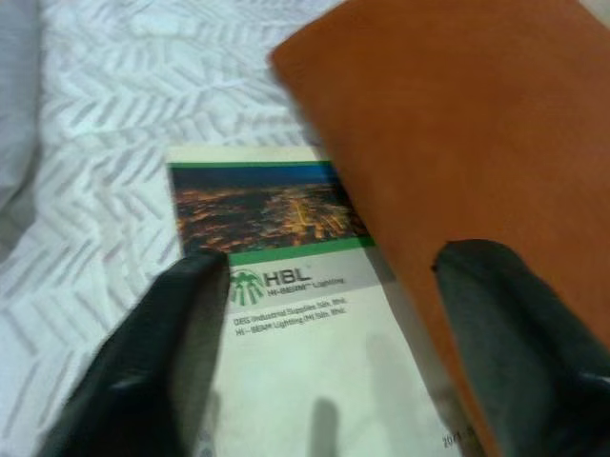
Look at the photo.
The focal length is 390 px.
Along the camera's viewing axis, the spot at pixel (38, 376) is 8.2 inches out.
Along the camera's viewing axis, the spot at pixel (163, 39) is 15.0 inches out.
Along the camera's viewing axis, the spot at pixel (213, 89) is 14.3 inches out.
